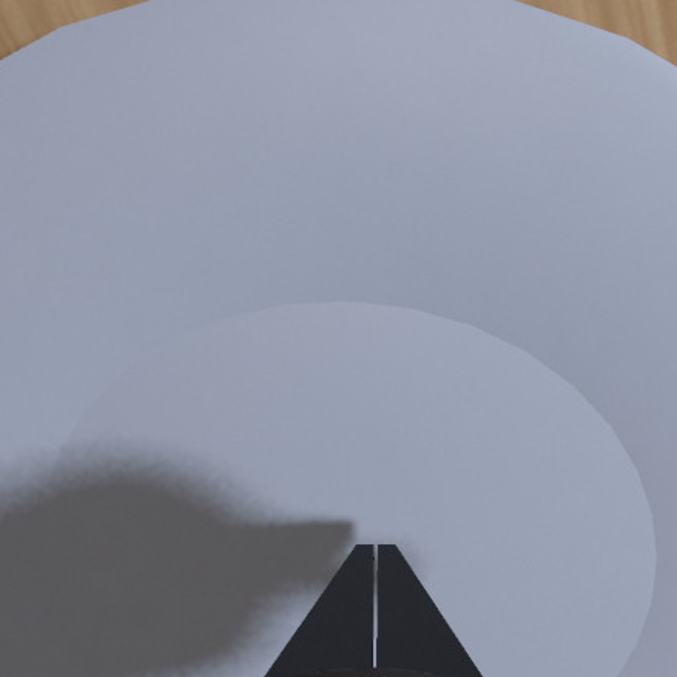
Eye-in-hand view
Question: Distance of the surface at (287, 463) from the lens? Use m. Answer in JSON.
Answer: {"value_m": 0.135}

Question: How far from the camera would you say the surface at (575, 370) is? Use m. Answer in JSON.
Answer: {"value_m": 0.123}

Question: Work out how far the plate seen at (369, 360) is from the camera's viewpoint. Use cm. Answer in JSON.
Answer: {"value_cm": 12.6}

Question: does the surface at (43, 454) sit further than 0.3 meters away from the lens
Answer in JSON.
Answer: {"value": false}

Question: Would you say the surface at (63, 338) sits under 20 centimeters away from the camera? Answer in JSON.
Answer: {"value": true}

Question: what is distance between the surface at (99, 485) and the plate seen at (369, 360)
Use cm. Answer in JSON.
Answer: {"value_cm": 6.4}

